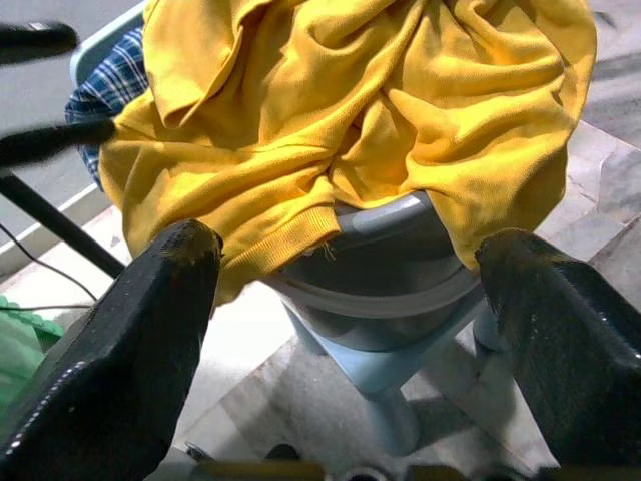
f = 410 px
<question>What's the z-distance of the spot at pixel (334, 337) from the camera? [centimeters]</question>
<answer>49.7 centimeters</answer>
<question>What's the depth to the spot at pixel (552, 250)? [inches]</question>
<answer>3.3 inches</answer>
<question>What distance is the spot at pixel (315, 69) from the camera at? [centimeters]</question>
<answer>23.3 centimeters</answer>
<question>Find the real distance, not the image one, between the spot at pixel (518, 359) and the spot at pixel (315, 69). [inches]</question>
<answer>7.7 inches</answer>
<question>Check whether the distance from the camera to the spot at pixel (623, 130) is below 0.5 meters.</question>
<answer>no</answer>
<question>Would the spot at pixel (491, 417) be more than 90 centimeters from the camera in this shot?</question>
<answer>no</answer>
